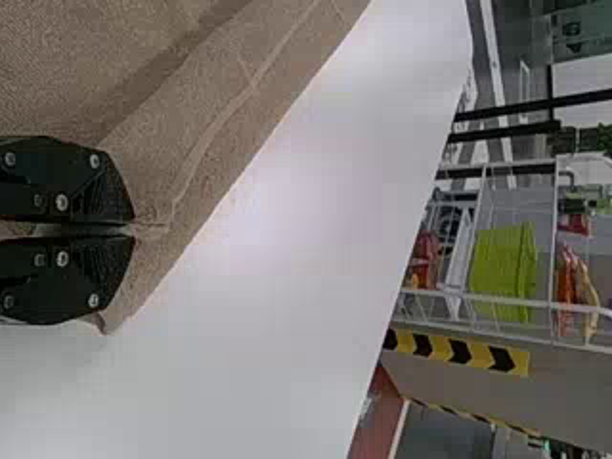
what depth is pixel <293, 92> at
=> 39.3 cm
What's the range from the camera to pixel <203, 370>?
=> 31.0 cm
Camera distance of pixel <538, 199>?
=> 213.3 cm
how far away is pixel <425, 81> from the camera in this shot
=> 72.6 cm
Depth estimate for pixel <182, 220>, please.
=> 28.1 cm
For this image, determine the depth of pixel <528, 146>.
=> 650.0 cm
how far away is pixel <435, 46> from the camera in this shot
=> 76.6 cm
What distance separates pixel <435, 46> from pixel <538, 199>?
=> 165.3 cm
